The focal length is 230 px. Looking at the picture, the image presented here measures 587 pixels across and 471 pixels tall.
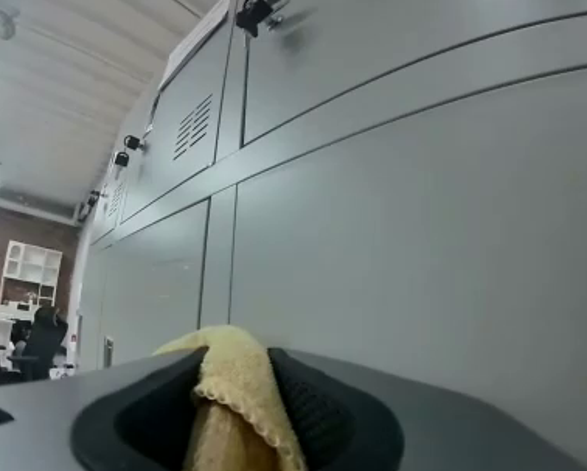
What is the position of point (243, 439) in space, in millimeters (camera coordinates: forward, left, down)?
(68, 15, 74)

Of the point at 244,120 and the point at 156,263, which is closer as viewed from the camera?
the point at 244,120

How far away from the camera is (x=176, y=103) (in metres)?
0.289

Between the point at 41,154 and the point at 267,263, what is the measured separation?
3624 millimetres

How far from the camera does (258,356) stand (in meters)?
0.093

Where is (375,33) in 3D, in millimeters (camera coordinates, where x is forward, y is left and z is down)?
(116, -55, -120)

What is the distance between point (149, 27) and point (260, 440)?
1908mm

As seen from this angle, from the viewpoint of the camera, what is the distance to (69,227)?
10.006 feet

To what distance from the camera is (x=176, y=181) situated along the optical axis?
0.216 meters

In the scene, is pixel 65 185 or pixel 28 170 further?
pixel 65 185

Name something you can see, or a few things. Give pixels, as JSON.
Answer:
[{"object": "door", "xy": [477, 266]}, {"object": "cloth", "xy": [225, 446]}]

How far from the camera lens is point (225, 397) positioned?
73 millimetres

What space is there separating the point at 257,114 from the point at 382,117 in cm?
9.6

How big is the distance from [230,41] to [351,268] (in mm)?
302

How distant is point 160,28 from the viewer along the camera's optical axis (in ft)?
3.450

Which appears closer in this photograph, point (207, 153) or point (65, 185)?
point (207, 153)

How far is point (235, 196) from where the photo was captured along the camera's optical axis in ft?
0.498

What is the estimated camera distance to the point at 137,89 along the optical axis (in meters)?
1.460
